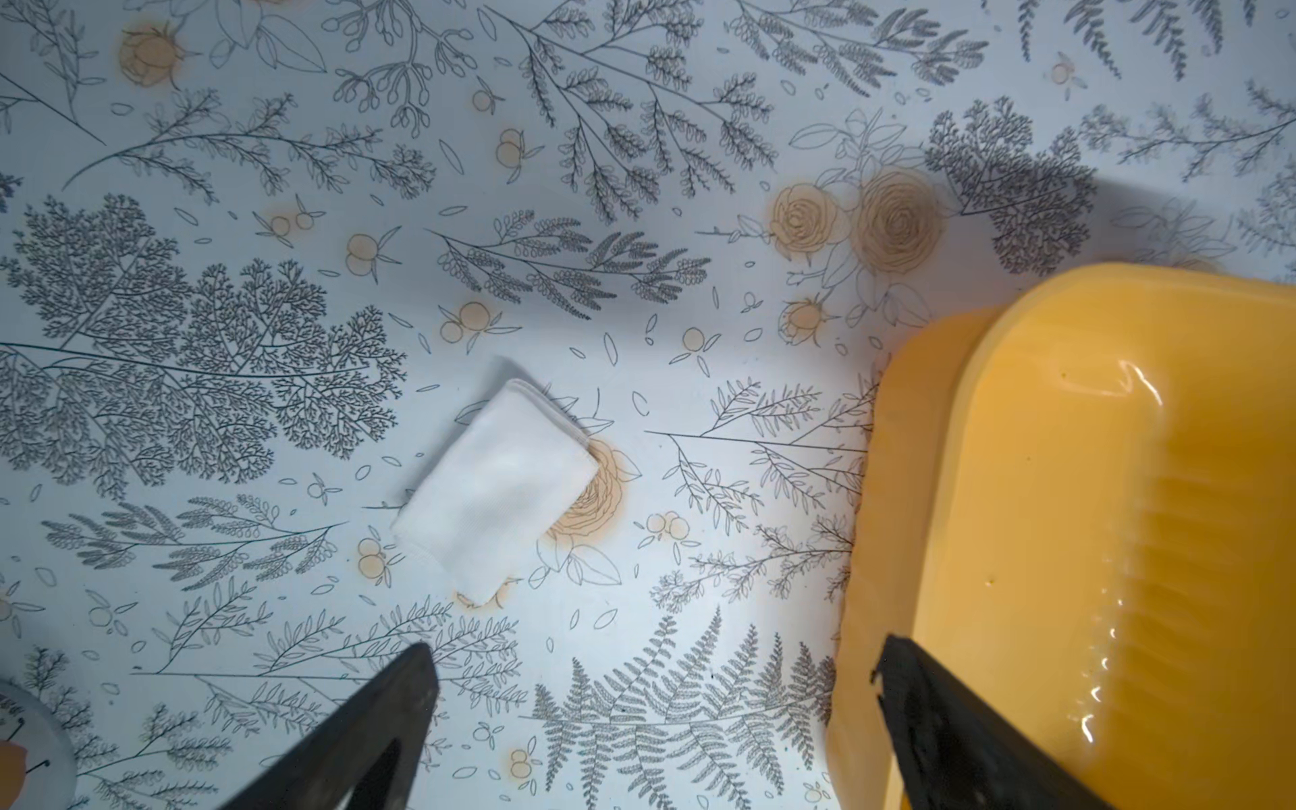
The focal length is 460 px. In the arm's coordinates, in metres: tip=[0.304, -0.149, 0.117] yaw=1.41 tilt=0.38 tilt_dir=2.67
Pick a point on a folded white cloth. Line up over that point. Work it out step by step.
Folded white cloth: at (498, 488)
Where the gripper would land: (625, 499)
Offset right in the image ≈ -0.050 m
Offset up in the image ≈ 0.011 m
Image right, in the arm's axes = (cos(yaw), sin(yaw)) = (cos(1.41), sin(1.41)) = (0.160, 0.987)
Image up, in the arm's axes = (-sin(yaw), cos(yaw)) = (-0.987, 0.160)
Move = offset right · image right + offset up · image up = -0.050 · (0.160, 0.987) + 0.011 · (-0.987, 0.160) = (-0.019, -0.048) m
Goal = tip + move = (0.304, -0.149) + (-0.019, -0.048) = (0.285, -0.197) m
Distance to move = √((-0.019)² + (-0.048)²) = 0.052 m
Lined up already (within 0.02 m)? 0.052 ≥ 0.02, so no
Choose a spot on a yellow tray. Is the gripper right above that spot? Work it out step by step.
Yellow tray: at (1122, 491)
Where the gripper would land: (625, 499)
Offset right in the image ≈ 0.231 m
Offset up in the image ≈ -0.003 m
Image right, in the arm's axes = (cos(yaw), sin(yaw)) = (cos(1.41), sin(1.41)) = (0.160, 0.987)
Image up, in the arm's axes = (-sin(yaw), cos(yaw)) = (-0.987, 0.160)
Move = offset right · image right + offset up · image up = 0.231 · (0.160, 0.987) + (-0.003) · (-0.987, 0.160) = (0.040, 0.228) m
Goal = tip + move = (0.304, -0.149) + (0.040, 0.228) = (0.344, 0.079) m
Distance to move = √(0.040² + 0.228²) = 0.231 m
Lined up (within 0.02 m)? 0.231 ≥ 0.02, so no
